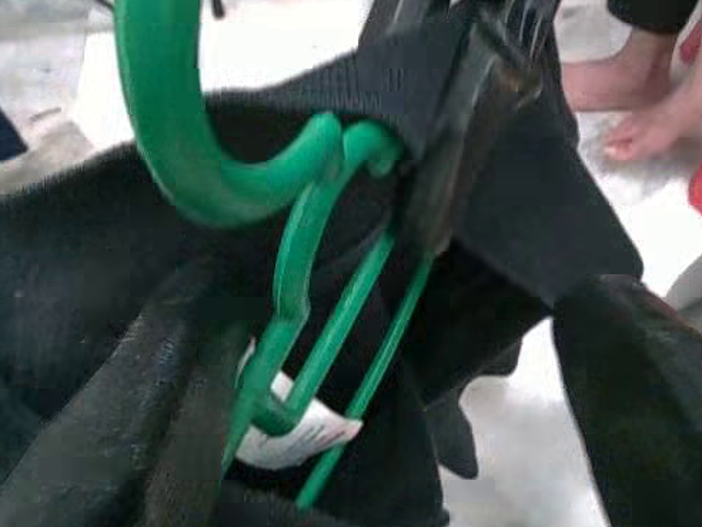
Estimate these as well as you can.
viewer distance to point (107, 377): 2.6 inches.
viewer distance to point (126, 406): 2.4 inches.
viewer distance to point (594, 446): 3.3 inches.
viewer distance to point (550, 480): 27.7 inches.
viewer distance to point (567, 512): 27.1 inches.
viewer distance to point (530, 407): 29.1 inches.
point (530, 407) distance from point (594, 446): 27.6 inches.
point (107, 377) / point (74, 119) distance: 43.2 inches.
